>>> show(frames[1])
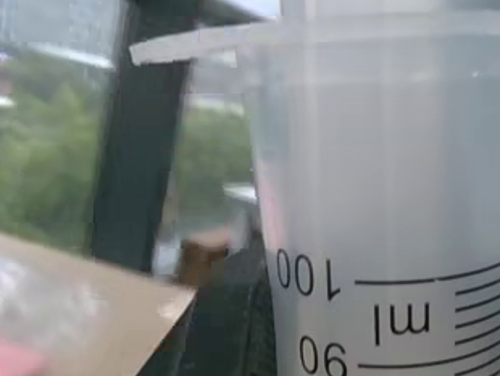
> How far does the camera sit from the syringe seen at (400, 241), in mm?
69
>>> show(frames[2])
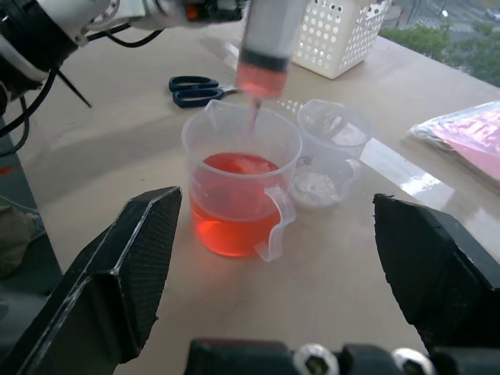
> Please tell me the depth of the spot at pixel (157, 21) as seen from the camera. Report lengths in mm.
283
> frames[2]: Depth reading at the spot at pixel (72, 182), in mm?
313
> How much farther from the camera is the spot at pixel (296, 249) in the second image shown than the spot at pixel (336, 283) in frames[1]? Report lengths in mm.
206
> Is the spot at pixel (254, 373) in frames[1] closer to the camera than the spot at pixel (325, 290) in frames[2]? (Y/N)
Y
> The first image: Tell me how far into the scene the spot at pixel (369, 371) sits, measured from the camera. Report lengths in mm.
71
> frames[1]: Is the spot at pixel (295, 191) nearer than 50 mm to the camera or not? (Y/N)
N
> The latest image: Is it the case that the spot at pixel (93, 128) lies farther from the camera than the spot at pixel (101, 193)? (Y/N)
Y
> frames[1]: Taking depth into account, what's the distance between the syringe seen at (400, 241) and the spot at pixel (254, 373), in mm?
22
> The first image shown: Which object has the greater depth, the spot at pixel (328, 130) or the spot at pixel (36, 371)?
spot at pixel (36, 371)
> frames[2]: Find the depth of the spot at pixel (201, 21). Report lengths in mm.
281
